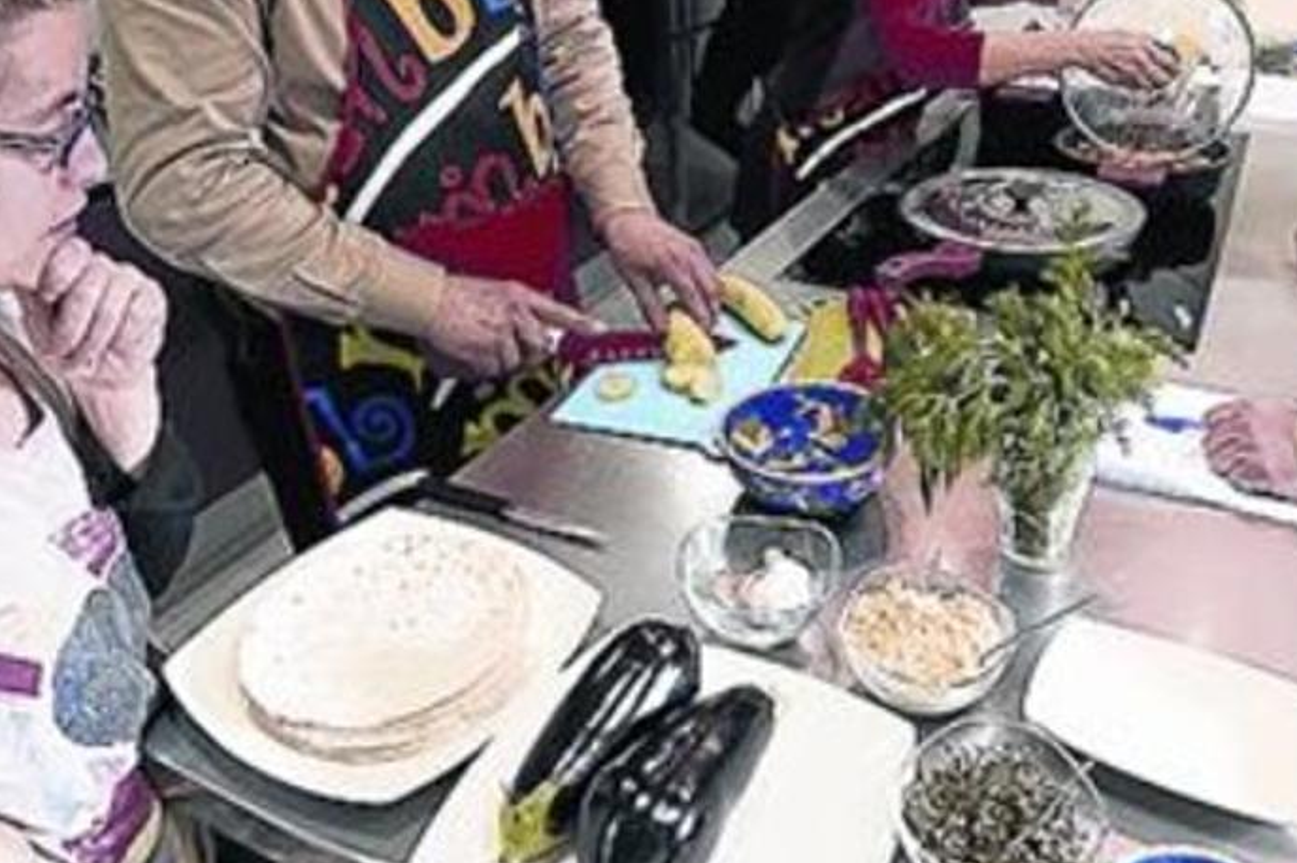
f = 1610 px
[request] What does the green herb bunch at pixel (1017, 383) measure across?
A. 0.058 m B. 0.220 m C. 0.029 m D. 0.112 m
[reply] B
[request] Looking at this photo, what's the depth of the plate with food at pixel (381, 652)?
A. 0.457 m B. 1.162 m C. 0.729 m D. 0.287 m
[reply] B
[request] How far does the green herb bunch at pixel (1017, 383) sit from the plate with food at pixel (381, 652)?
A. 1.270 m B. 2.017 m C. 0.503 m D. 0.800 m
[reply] C
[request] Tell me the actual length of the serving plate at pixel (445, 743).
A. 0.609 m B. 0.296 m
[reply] B
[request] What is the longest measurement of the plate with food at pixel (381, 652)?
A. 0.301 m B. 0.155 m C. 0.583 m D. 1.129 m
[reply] A
